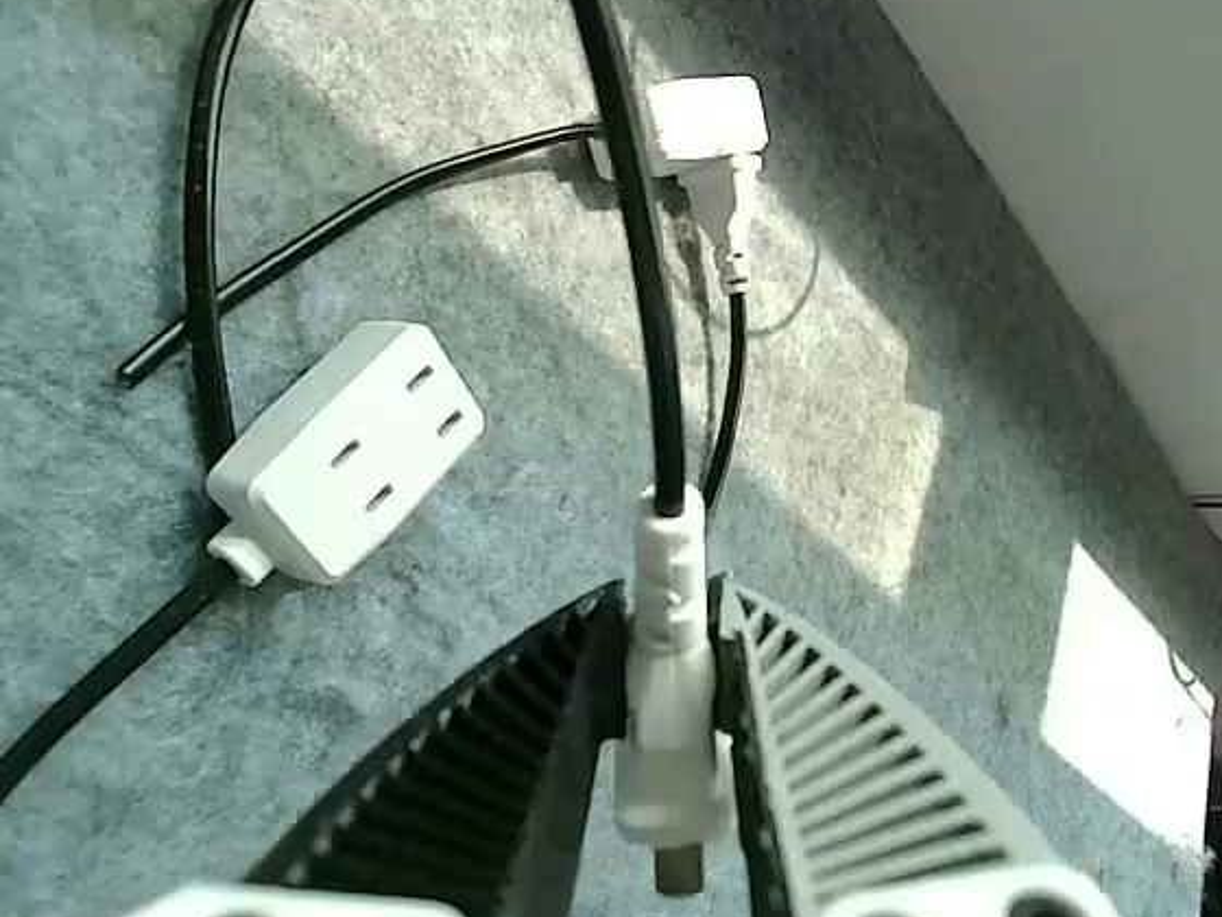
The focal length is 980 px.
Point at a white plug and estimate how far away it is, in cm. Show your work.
Pixel: (372, 429)
Opposite edges: (232, 567), (444, 355)
Apparent span = √((444 − 232)² + (567 − 355)²) = 300 px
Physical span ≈ 5.8 cm
Distance from the camera = focal length × physical span / apparent span = 980 × 5.8 / 300 = 18.9 cm
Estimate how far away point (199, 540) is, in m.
0.187
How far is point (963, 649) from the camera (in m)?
0.405
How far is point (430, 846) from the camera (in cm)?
8.5
